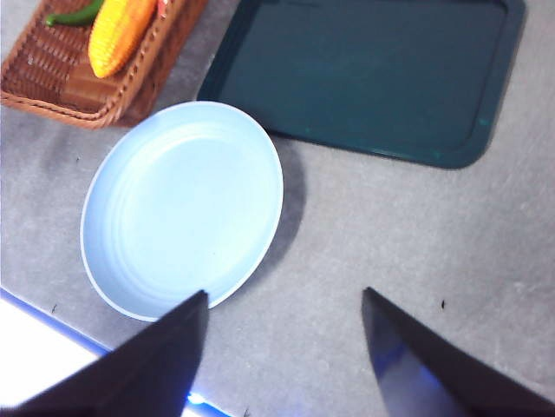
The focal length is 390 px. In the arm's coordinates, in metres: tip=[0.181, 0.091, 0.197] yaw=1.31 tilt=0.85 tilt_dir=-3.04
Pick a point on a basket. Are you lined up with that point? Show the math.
Basket: pixel (88, 78)
Spot straight below the gripper: (375, 343)
Gap right in the image ≈ -0.297 m
Gap up in the image ≈ 0.292 m
Image right, in the arm's axes = (cos(yaw), sin(yaw)) = (cos(1.31), sin(1.31)) = (0.258, 0.966)
Image up, in the arm's axes = (-sin(yaw), cos(yaw)) = (-0.966, 0.258)
Move = gap right × image right + gap up × image up = -0.297 × (0.258, 0.966) + 0.292 × (-0.966, 0.258) = (-0.359, -0.212) m
Goal = tip + move = (0.181, 0.091) + (-0.359, -0.212) = (-0.178, -0.121) m
Distance to move = √((-0.359)² + (-0.212)²) = 0.417 m
Lined up (within 0.02 m)? 0.417 ≥ 0.02, so no
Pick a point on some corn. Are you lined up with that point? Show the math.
Corn: pixel (122, 29)
Spot straight below the gripper: (375, 343)
Gap right in the image ≈ -0.220 m
Gap up in the image ≈ 0.305 m
Image right, in the arm's axes = (cos(yaw), sin(yaw)) = (cos(1.31), sin(1.31)) = (0.258, 0.966)
Image up, in the arm's axes = (-sin(yaw), cos(yaw)) = (-0.966, 0.258)
Move = gap right × image right + gap up × image up = -0.220 × (0.258, 0.966) + 0.305 × (-0.966, 0.258) = (-0.351, -0.134) m
Goal = tip + move = (0.181, 0.091) + (-0.351, -0.134) = (-0.170, -0.043) m
Distance to move = √((-0.351)² + (-0.134)²) = 0.376 m
Lined up (within 0.02 m)? 0.376 ≥ 0.02, so no
